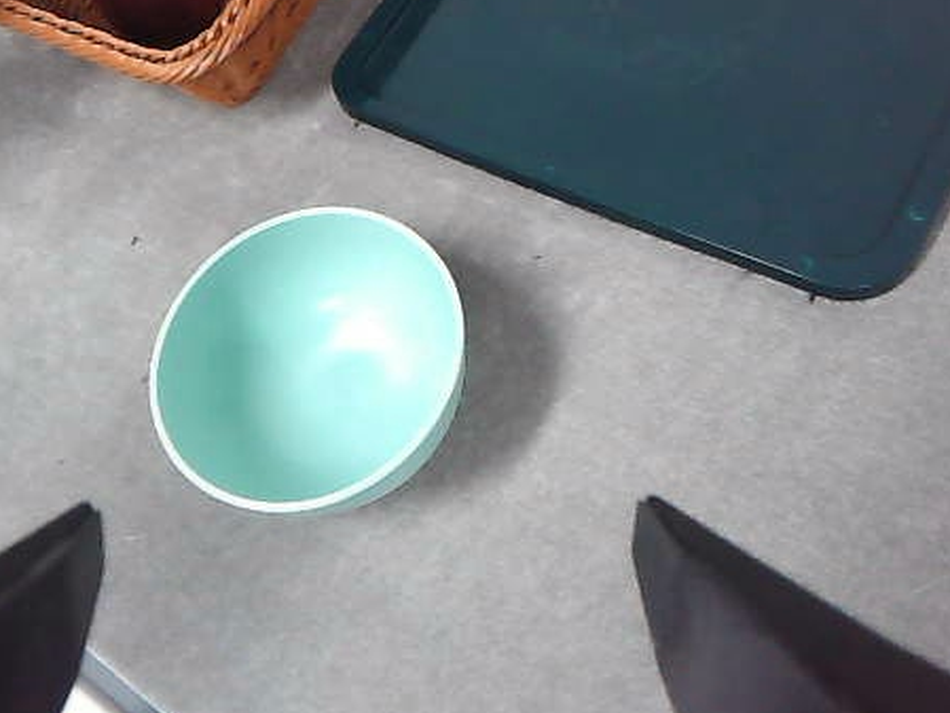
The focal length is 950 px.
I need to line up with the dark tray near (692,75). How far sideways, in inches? 5 inches right, more or less.
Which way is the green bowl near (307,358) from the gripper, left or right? Should be left.
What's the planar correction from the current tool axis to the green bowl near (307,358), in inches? You'd move 1 inch left and 4 inches down.
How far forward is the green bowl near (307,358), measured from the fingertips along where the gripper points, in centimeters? 26 centimeters forward.
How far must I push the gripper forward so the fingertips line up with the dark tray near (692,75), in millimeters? Estimated 311 millimeters.
